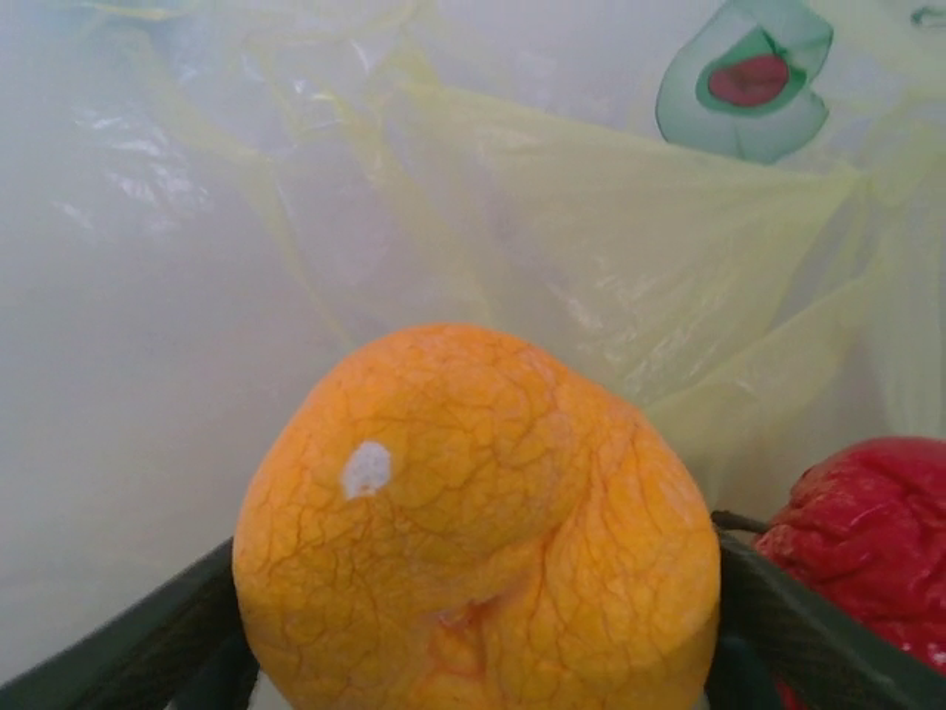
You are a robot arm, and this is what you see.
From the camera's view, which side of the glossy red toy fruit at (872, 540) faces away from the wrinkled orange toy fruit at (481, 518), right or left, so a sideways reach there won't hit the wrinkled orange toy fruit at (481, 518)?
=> right
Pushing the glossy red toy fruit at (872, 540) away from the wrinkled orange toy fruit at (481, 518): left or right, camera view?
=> right
